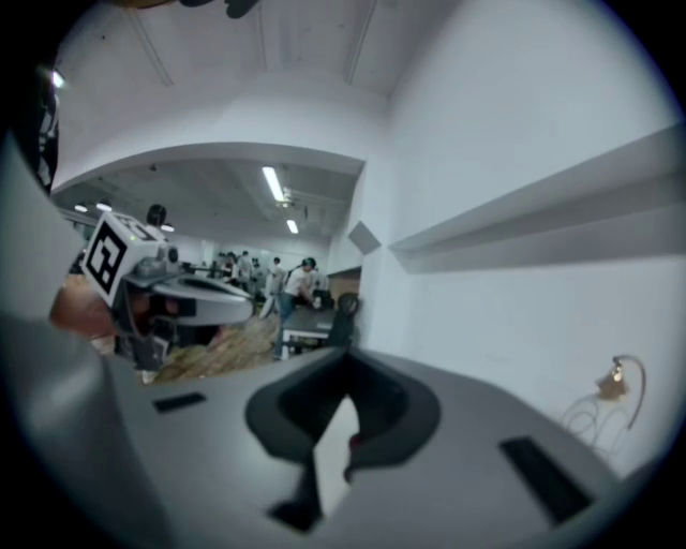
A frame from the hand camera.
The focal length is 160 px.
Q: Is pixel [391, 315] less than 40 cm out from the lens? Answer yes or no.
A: no
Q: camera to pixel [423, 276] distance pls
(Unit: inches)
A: It's roughly 32.6 in from the lens.
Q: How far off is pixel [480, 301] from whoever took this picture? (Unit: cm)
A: About 46.6 cm.
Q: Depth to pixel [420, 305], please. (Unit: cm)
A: About 81.9 cm.
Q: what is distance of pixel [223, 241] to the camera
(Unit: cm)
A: I'd say 558.4 cm.
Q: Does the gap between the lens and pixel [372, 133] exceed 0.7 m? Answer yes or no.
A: yes
